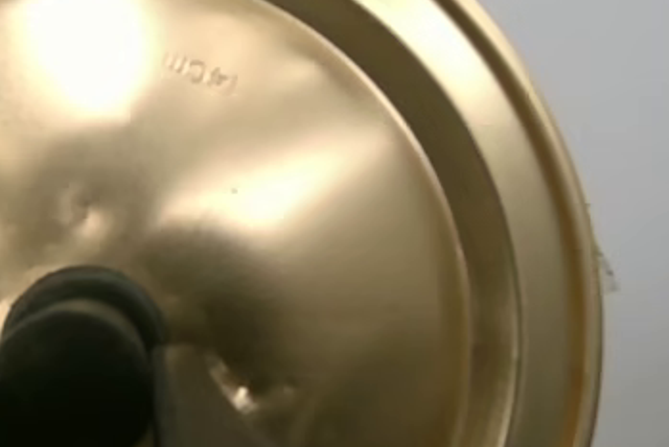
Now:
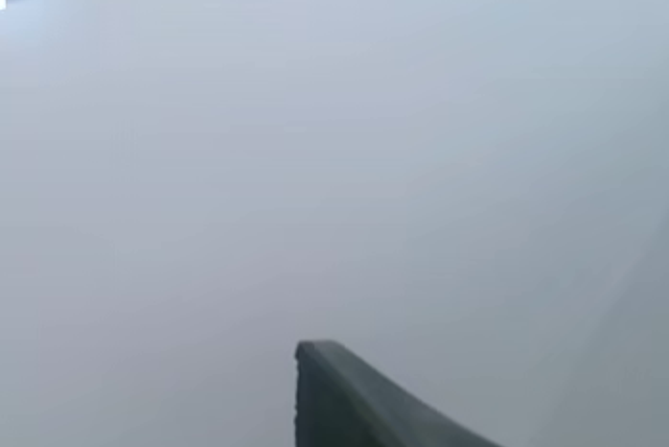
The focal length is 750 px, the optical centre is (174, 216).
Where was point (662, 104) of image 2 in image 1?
out of view
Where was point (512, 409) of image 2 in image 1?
out of view
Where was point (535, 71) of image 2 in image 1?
out of view
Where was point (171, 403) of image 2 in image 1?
out of view
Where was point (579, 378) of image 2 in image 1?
out of view
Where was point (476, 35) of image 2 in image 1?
out of view
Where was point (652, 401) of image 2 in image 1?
out of view
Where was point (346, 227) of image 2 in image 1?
[631, 195]
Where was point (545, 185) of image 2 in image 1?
out of view
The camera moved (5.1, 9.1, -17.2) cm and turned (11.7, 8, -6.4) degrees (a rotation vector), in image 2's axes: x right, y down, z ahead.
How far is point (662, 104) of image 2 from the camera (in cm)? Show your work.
In image 1: out of view, so can't triangulate
Depth ≈ 65.5 cm
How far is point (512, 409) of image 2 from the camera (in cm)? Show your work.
In image 1: out of view, so can't triangulate
Depth ≈ 59.2 cm
